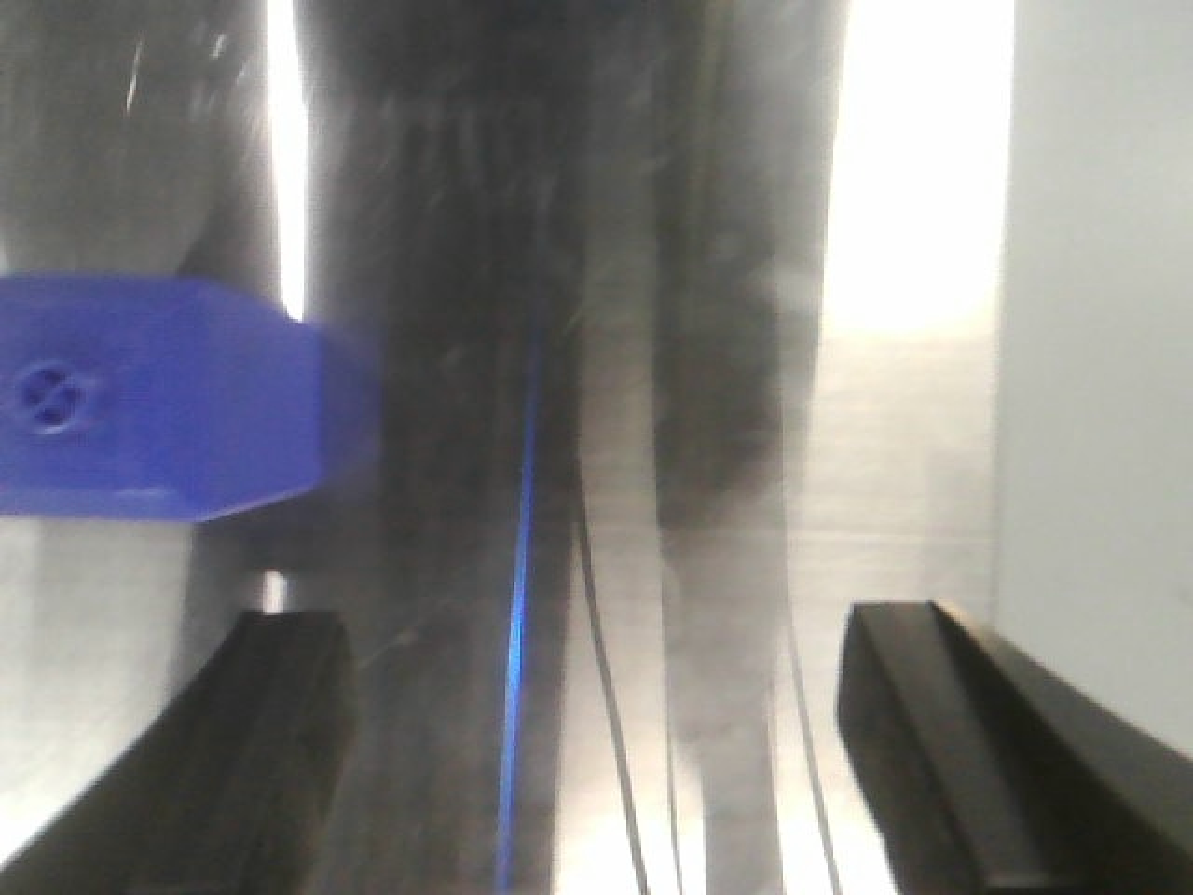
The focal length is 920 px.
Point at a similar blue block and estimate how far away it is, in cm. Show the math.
Position in the image: (163, 399)
Endpoints: (164, 280), (164, 519)
Apparent size = 519 - 280 = 239 px
Actual size ~ 4.3 cm
Distance from the camera = focal length * actual size / apparent size = 920 * 4.3 / 239 = 16.6 cm
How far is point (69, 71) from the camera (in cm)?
23.7
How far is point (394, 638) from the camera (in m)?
0.240
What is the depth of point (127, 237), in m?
0.237
